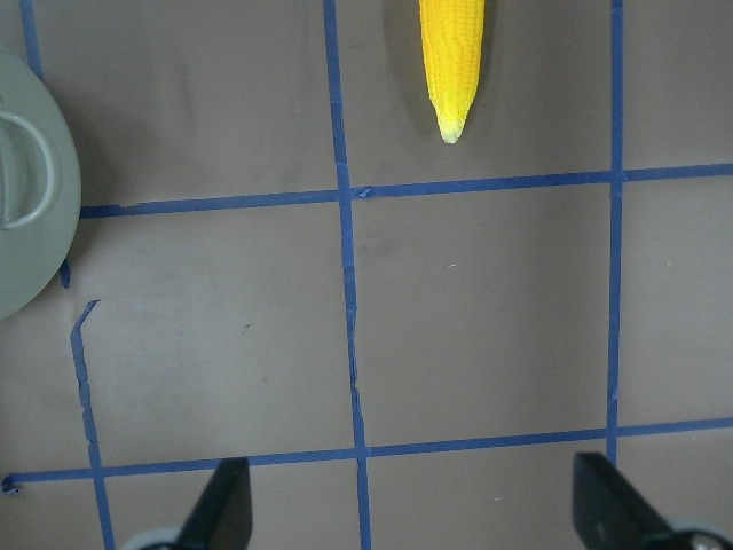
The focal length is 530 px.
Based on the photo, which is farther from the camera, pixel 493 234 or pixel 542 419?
pixel 542 419

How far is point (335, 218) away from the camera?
0.456m

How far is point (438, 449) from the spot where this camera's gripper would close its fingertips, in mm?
360

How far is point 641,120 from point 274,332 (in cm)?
36.6

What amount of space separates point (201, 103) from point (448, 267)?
249 mm

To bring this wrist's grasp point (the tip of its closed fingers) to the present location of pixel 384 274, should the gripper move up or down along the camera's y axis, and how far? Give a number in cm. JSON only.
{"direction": "up", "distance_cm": 6.0}

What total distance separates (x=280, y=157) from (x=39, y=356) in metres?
0.277

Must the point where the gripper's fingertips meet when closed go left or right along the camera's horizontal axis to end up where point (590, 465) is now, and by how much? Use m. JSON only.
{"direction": "right", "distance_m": 0.045}

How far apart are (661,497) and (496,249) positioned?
30.2 cm

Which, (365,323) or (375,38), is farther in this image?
(365,323)

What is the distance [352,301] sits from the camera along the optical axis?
47.1 cm

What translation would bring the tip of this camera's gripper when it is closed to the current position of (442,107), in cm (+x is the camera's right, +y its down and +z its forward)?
(4.6, -19.0, 25.4)

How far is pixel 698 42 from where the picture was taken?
440 millimetres

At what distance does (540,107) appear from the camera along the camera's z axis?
1.462 ft

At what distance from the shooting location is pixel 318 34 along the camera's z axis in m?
0.429

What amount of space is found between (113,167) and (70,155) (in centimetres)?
4.0

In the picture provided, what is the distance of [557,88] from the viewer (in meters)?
0.443

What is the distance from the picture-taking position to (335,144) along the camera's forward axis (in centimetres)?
44.5

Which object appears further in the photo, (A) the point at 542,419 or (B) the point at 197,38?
(A) the point at 542,419

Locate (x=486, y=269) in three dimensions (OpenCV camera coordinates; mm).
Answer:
(104, -6, 470)

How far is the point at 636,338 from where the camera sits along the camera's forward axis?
1.598 ft

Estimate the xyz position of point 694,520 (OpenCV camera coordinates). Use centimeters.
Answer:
(32.4, 24.2, 52.4)

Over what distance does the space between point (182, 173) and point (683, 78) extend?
0.428 metres

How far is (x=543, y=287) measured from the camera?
475 millimetres

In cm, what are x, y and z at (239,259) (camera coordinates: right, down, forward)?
(-11.1, -1.5, 46.0)
